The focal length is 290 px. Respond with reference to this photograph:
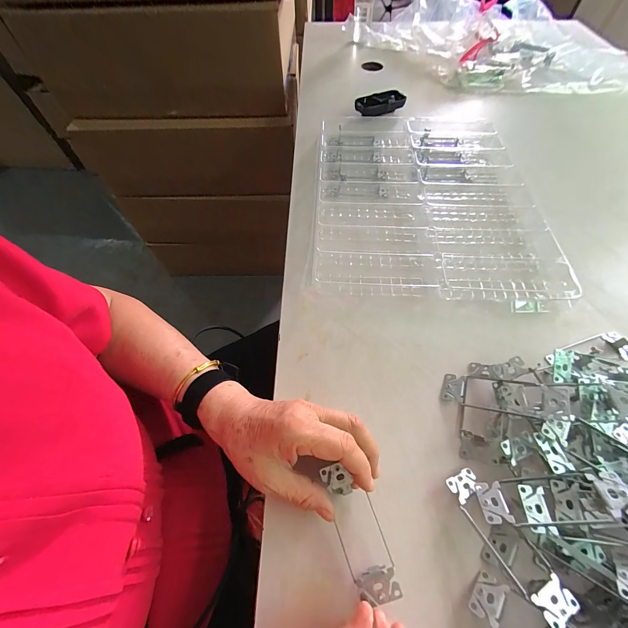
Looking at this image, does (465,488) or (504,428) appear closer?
(465,488)

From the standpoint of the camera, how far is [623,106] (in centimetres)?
64.9

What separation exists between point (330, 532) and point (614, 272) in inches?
20.05

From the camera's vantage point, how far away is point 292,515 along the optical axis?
26.3 centimetres

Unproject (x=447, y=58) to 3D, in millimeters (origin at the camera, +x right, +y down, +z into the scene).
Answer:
(330, -633, 706)

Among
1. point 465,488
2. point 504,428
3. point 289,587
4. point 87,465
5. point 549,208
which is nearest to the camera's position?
point 87,465

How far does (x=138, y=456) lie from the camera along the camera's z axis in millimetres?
225

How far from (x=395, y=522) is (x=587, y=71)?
1036 mm

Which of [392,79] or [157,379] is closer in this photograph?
[157,379]

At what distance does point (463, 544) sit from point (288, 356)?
0.242 meters

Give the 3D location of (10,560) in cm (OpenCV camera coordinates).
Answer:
(-15.4, 12.5, 14.5)

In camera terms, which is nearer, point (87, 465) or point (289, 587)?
point (87, 465)

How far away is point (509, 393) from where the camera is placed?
292mm

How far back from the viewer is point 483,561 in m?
0.245

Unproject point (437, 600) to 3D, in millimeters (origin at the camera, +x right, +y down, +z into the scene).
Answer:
(102, 237, 236)

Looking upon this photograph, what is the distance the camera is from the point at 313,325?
367mm

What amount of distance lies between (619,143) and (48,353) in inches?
37.59

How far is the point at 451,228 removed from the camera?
0.441 metres

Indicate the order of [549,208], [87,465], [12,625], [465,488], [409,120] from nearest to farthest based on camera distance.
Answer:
1. [12,625]
2. [87,465]
3. [465,488]
4. [549,208]
5. [409,120]

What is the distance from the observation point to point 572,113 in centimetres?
63.9

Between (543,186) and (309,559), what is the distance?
0.635 m

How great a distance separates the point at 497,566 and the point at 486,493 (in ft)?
0.179

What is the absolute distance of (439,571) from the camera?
245 millimetres
